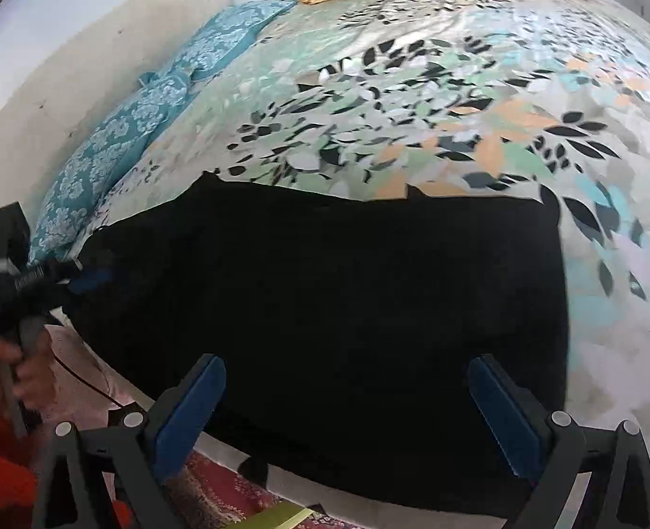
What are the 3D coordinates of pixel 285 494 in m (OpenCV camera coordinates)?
(-0.030, 0.152, 0.150)

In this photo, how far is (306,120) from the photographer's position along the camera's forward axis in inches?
14.08

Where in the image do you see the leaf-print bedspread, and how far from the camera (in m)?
[507, 102], 0.230 m

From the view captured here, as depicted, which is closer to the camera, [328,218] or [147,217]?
[328,218]

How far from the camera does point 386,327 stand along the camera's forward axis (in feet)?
0.549

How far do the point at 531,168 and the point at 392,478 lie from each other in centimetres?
23.7

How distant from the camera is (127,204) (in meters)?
0.504

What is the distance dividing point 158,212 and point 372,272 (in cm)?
31.4

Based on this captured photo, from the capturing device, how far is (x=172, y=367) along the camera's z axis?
0.747ft

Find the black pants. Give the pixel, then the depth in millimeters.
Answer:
(341,307), 186 millimeters

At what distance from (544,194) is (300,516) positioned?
49.0 cm

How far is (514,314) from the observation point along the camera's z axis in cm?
13.8

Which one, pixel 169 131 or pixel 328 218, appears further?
pixel 169 131

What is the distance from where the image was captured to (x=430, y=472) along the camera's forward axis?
0.115 m

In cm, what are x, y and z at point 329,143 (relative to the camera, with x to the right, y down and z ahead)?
(0.3, -13.2, 30.3)

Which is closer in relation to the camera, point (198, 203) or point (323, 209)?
point (323, 209)

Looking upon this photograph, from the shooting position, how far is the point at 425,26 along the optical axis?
0.389m

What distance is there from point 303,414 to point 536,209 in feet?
0.666

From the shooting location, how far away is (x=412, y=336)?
0.519ft
